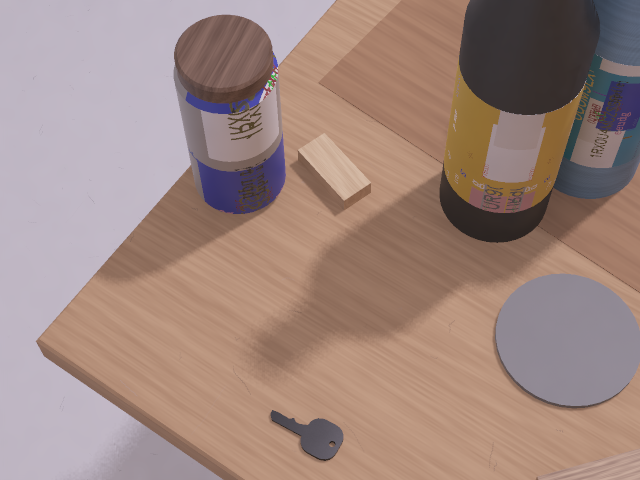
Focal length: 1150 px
From the lens, the coaster near (568, 340) is about 0.75 meters away.
From the viewpoint of this photo, pixel (464, 46) is 0.66 meters away.
The photo places pixel (5, 379) at a depth of 1.71 meters.
The direct distance between the block near (334, 171) and the coaster near (568, 340) works out to 0.20 meters.
From where the picture was taken, the key near (314, 435) is about 0.72 meters away.
Of the jar near (231, 112) and the block near (334, 171), the camera is farther from the block.
